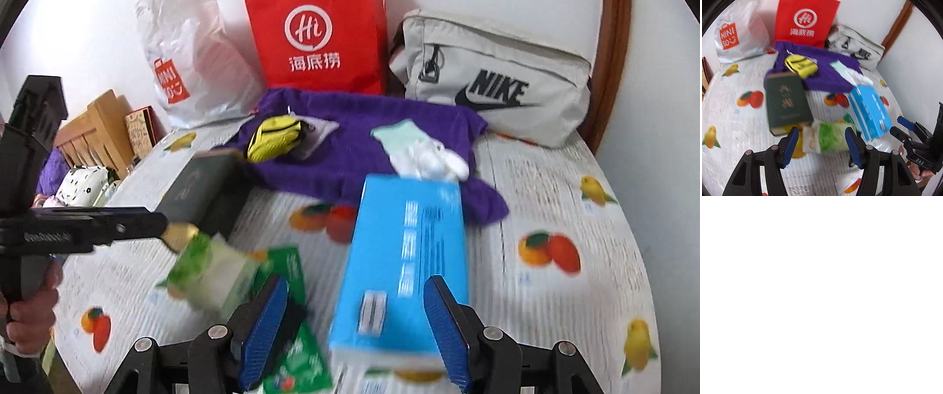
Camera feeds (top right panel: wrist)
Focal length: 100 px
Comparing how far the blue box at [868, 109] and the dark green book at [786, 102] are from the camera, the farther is the blue box.
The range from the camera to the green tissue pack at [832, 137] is 15 cm.
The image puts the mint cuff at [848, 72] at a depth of 35 cm.
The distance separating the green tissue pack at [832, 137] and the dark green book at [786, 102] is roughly 10 cm.
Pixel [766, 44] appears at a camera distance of 30 cm.
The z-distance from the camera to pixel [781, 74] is 19 cm.
